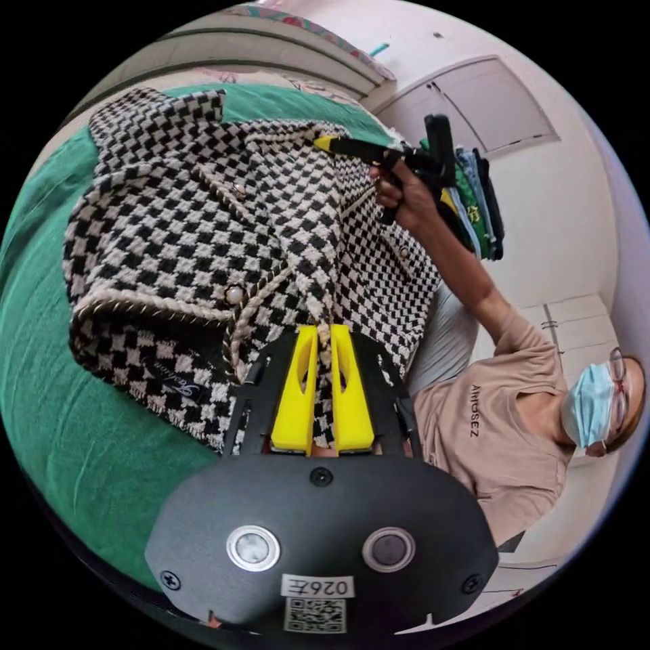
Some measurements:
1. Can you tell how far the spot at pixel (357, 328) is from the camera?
~321mm
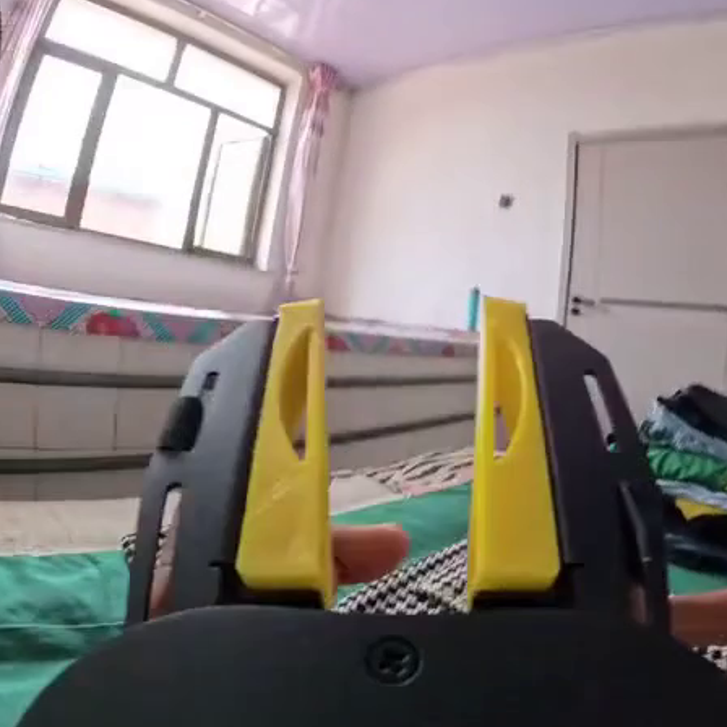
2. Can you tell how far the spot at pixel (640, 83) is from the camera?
~2784mm
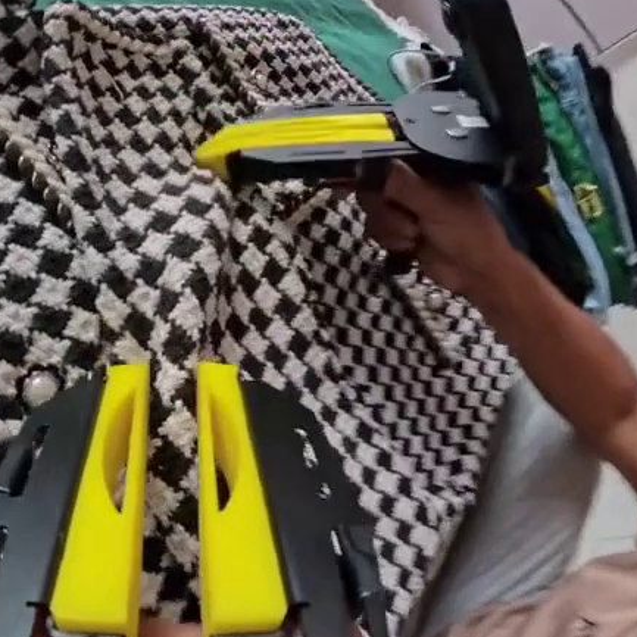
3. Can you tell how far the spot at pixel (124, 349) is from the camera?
~212mm
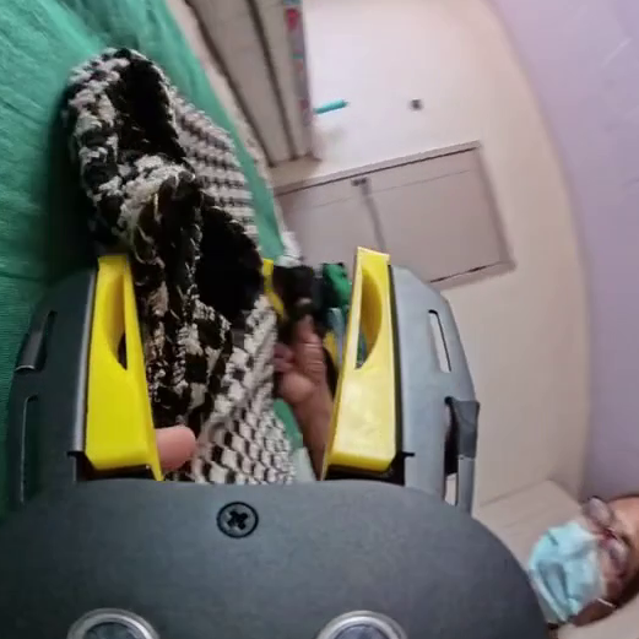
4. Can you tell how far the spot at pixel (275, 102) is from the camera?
~2081mm
